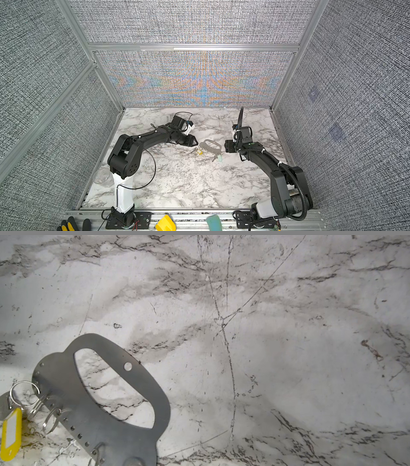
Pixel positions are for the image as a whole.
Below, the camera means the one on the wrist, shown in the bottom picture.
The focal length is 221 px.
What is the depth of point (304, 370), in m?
0.175
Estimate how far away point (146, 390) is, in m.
0.194
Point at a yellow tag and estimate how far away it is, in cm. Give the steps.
Pixel: (11, 433)
Opposite edges: (9, 460), (14, 409)
Apparent span = sqrt((14 - 9)^2 + (460 - 409)^2) = 51 px
Real span: about 4.4 cm
Depth = focal length * real span / apparent span = 221 * 4.4 / 51 = 19.1 cm
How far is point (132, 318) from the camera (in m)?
0.209
